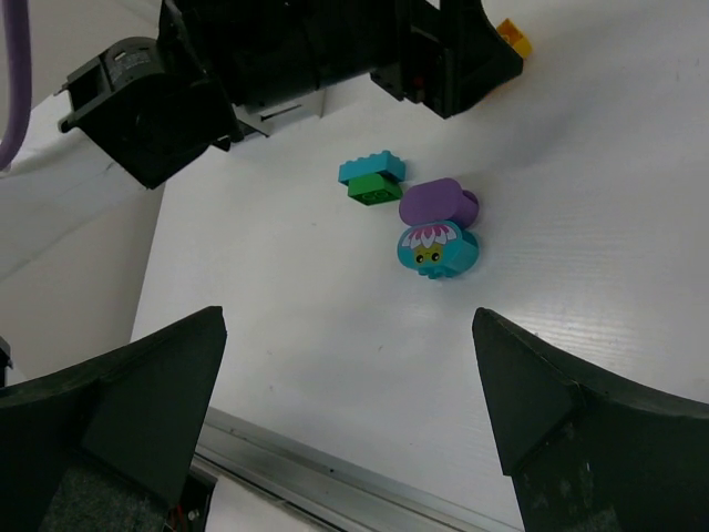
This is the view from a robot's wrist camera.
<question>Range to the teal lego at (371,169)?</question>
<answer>43 cm</answer>
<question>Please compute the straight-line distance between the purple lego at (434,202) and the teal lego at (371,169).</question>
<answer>9 cm</answer>
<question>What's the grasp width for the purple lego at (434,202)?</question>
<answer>4 cm</answer>
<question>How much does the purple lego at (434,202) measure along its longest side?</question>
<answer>7 cm</answer>
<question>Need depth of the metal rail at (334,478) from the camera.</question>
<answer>42 cm</answer>
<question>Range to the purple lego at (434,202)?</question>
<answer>37 cm</answer>
